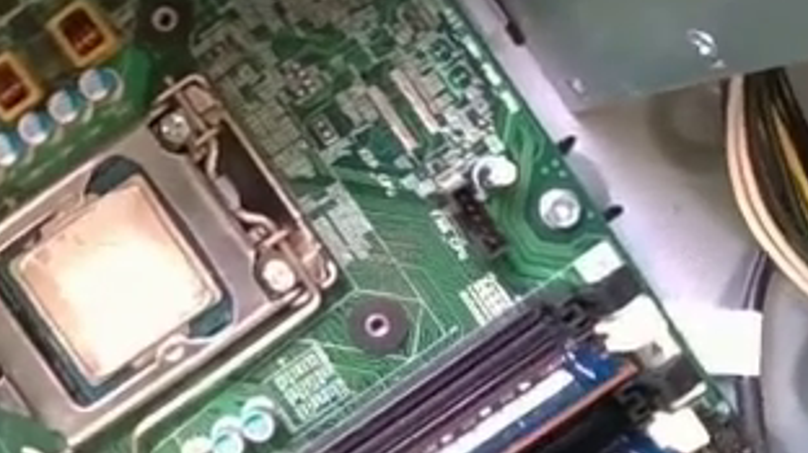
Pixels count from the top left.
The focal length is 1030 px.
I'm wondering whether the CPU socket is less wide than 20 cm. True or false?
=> true
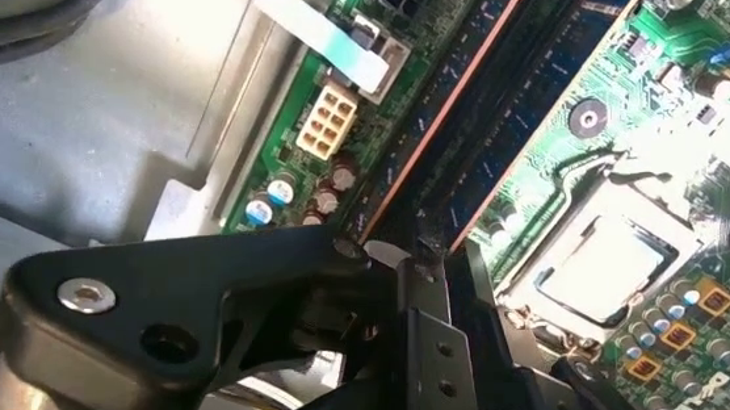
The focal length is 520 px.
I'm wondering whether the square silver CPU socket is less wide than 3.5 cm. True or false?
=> false
